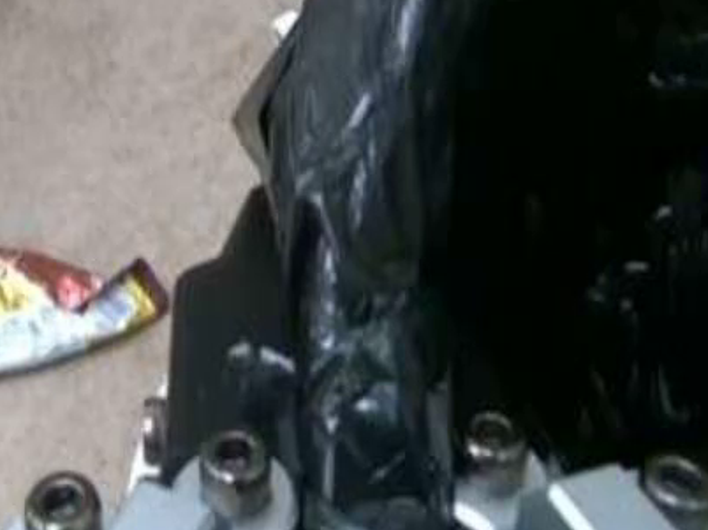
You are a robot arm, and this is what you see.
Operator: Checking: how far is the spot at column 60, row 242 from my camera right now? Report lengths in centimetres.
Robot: Maybe 62.1 cm.
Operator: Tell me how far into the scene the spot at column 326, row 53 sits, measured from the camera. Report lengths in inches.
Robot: It's roughly 5.1 in from the lens.
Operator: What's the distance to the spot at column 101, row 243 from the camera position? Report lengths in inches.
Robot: Roughly 24.5 in from the viewpoint.
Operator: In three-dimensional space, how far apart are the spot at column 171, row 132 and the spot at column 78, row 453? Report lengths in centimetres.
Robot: 22.9 cm or so.
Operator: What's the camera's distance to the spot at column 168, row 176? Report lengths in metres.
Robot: The camera is 0.657 m from the spot at column 168, row 176.
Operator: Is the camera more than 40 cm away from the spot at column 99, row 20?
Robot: yes
